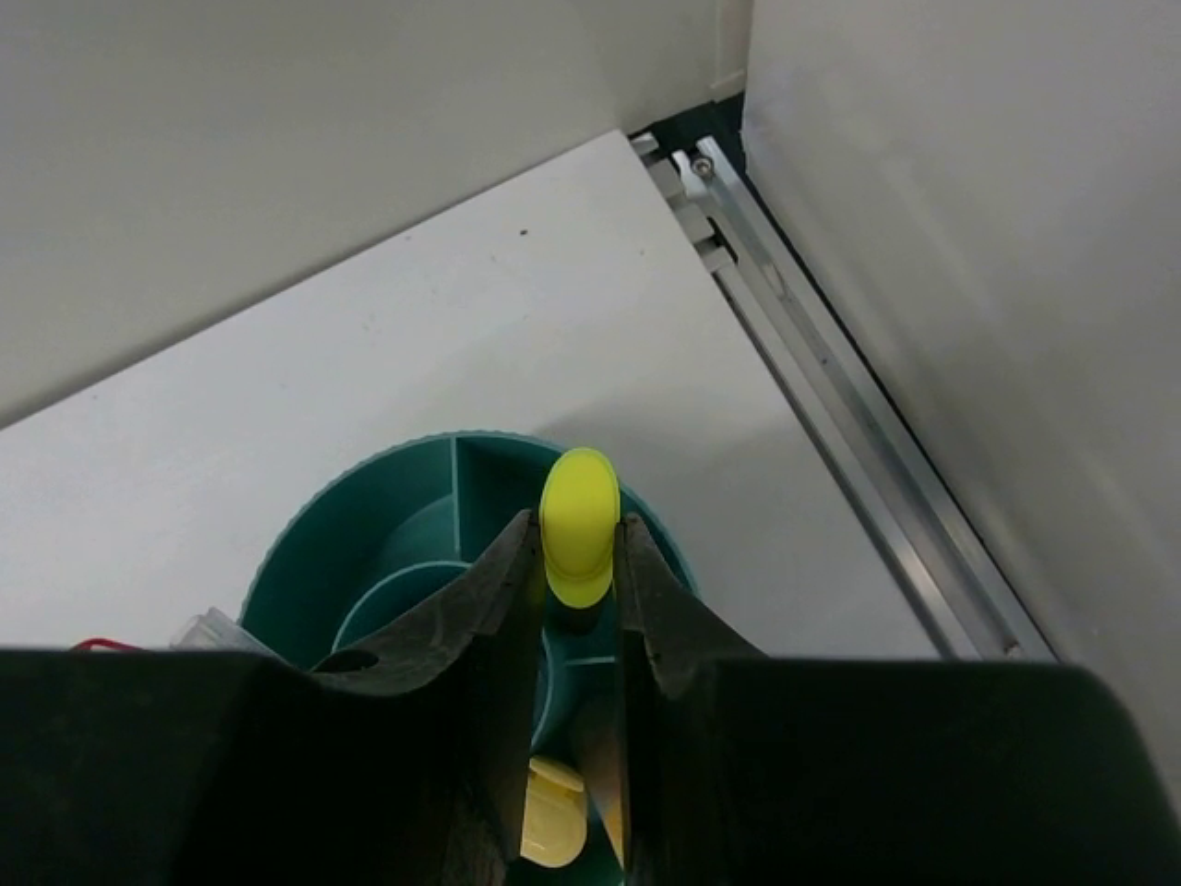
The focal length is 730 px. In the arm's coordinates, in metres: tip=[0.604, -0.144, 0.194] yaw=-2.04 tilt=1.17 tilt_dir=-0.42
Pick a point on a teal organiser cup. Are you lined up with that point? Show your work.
Teal organiser cup: pixel (403, 521)
Where the gripper would land, going straight down: (578, 530)
Offset right in the picture ≈ -0.091 m
Offset up in the picture ≈ 0.027 m
Picture right, in the arm's axes = (cos(yaw), sin(yaw)) = (cos(-2.04), sin(-2.04)) = (-0.452, -0.892)
Picture up, in the arm's axes = (-sin(yaw), cos(yaw)) = (0.892, -0.452)
Move = offset right × picture right + offset up × picture up = -0.091 × (-0.452, -0.892) + 0.027 × (0.892, -0.452) = (0.065, 0.069) m
New position = tip + move = (0.604, -0.144) + (0.065, 0.069) = (0.669, -0.075) m
Length of the move = √(0.065² + 0.069²) = 0.095 m
Lined up (within 0.02 m)? 0.095 ≥ 0.02, so no
